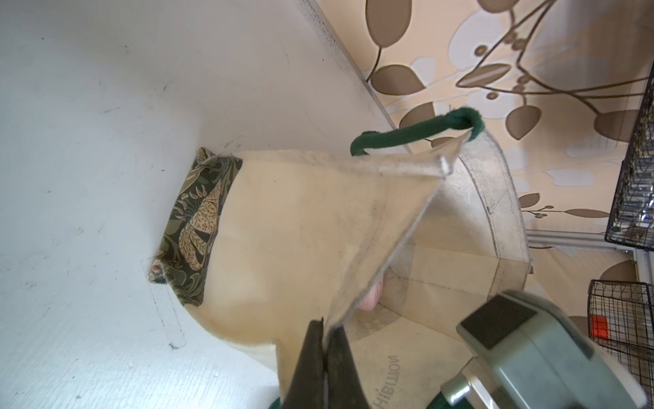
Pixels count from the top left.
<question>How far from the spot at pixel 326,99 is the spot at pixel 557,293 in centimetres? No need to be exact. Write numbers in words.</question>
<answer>Eighty centimetres</answer>
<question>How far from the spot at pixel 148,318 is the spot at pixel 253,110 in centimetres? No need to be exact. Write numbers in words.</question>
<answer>Twenty-three centimetres</answer>
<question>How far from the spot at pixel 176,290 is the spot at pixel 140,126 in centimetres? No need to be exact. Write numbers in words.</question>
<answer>Fourteen centimetres</answer>
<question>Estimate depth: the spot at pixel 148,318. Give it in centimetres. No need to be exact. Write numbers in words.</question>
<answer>Twenty-one centimetres</answer>
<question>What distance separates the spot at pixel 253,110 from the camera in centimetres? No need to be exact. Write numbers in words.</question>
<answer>Twenty-eight centimetres</answer>
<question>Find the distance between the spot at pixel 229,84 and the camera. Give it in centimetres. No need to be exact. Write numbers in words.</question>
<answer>Twenty-six centimetres</answer>
